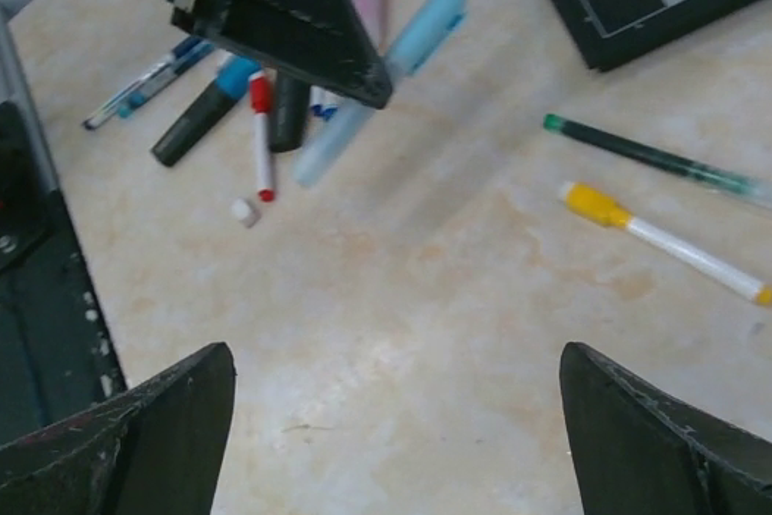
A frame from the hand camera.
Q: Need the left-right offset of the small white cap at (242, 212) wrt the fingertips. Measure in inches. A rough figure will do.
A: Left by 4 inches
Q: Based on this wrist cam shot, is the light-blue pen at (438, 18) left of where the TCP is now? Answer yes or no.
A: No
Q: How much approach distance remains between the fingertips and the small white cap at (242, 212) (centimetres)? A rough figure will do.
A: About 22 centimetres
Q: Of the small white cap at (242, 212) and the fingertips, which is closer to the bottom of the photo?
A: The fingertips
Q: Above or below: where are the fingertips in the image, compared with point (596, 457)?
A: Above
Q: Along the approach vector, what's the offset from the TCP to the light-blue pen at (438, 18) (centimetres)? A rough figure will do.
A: About 19 centimetres
